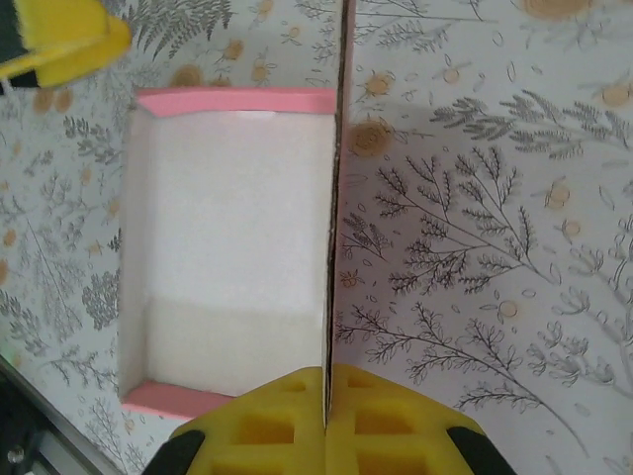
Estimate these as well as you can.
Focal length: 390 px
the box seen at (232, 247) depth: 252mm
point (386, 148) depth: 258mm
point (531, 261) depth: 213mm
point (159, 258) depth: 259mm
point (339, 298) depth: 255mm
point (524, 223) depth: 217mm
